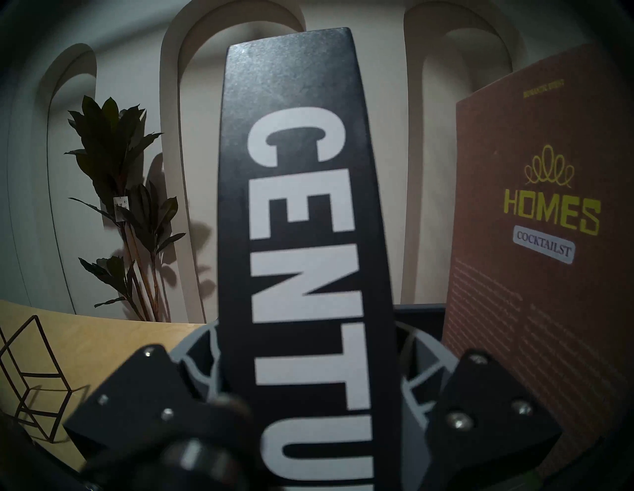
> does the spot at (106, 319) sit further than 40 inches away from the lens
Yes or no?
No.
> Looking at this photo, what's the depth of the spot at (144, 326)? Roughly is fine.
I'd say 19 inches.
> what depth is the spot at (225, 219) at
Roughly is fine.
Roughly 3 inches.
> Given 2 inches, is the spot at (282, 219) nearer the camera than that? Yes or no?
No.
